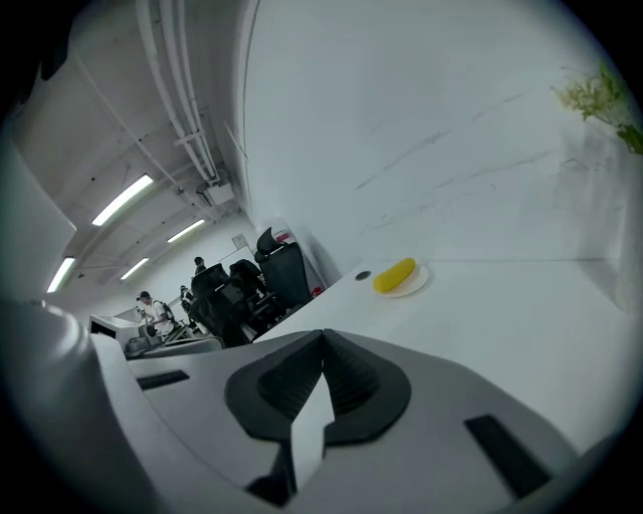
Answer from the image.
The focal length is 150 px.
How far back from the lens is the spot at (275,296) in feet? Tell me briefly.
The depth of the spot at (275,296) is 5.5 ft.
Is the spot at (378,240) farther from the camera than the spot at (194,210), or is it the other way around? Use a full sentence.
Comparing how far the spot at (378,240) and the spot at (194,210) are from the camera, the farther is the spot at (194,210).
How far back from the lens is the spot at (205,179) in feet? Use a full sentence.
The spot at (205,179) has a depth from the camera of 7.2 ft.
